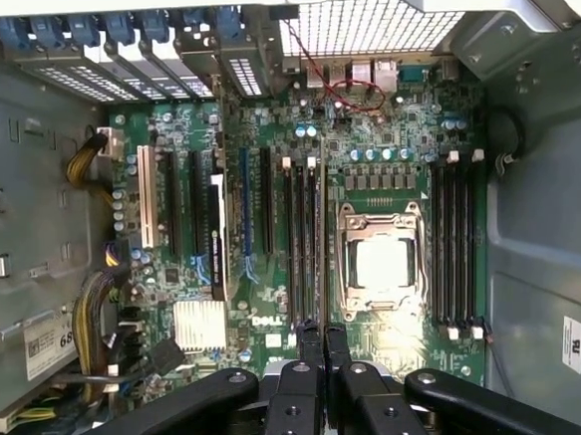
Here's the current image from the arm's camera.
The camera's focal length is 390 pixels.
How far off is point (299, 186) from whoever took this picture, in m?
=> 0.338 m
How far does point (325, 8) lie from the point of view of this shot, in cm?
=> 21.9 cm
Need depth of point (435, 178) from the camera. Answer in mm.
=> 333 mm
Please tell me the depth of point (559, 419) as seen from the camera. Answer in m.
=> 0.081 m
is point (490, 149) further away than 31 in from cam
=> nope
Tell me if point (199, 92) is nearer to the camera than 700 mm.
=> yep
